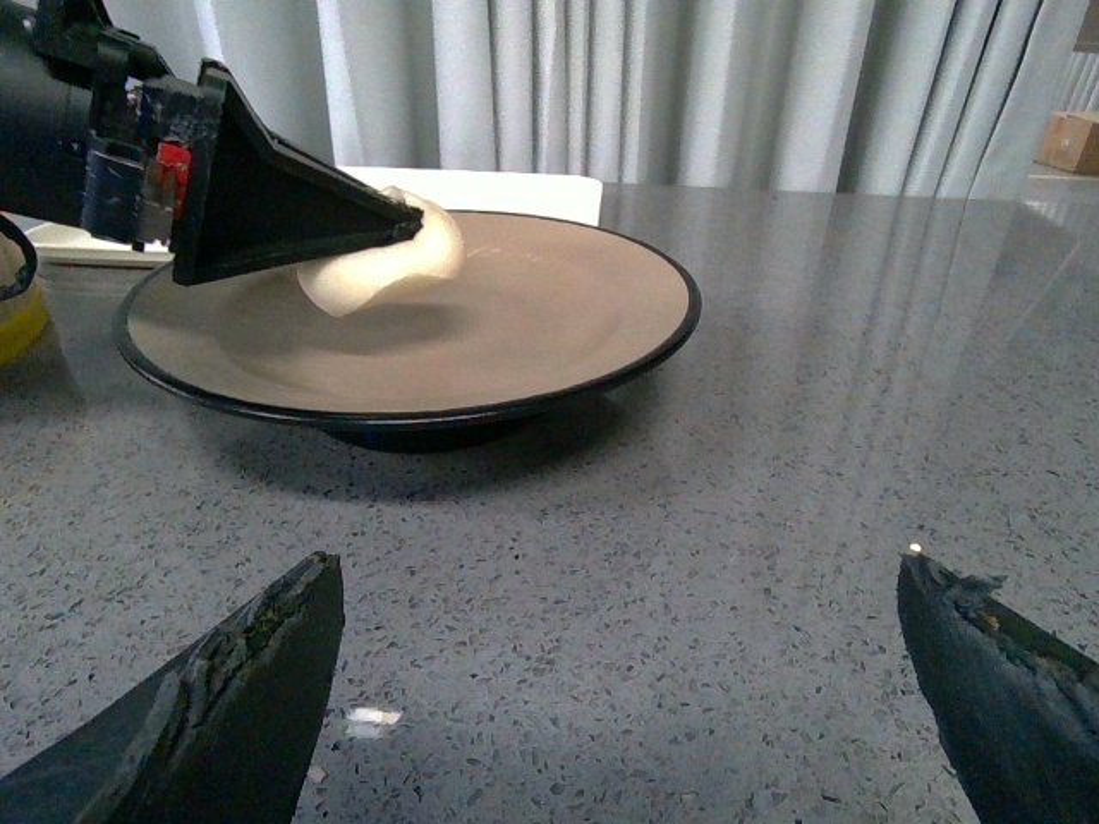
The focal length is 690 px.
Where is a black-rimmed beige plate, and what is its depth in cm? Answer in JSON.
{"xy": [558, 309], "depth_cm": 32.0}
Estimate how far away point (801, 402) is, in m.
0.304
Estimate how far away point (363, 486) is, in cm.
24.2
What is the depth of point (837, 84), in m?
0.630
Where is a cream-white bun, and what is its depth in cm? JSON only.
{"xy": [352, 282], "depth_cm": 26.7}
